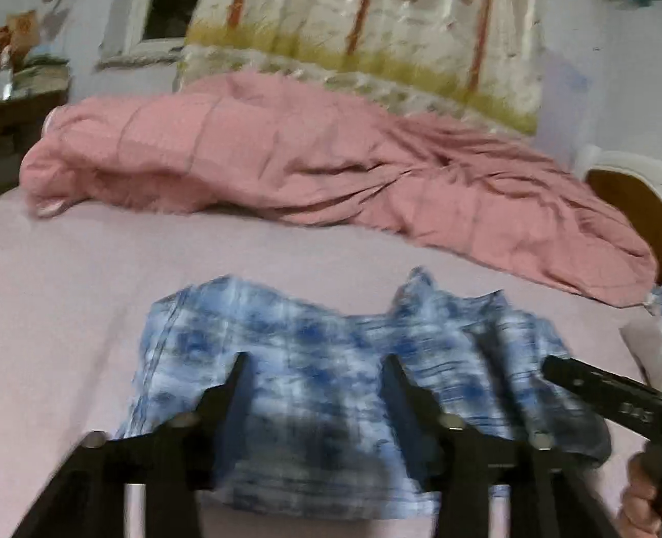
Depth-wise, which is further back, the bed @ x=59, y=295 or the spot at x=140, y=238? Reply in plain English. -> Probably the spot at x=140, y=238.
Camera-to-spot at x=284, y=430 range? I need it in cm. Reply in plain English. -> Maybe 16.1 centimetres.
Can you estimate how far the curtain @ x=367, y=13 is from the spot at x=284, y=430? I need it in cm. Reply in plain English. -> Best guess: 121.6 centimetres.
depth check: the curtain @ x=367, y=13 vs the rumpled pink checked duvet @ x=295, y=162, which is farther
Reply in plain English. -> I think the curtain.
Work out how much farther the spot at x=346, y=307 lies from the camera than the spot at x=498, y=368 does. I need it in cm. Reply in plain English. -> By about 10.7 centimetres.
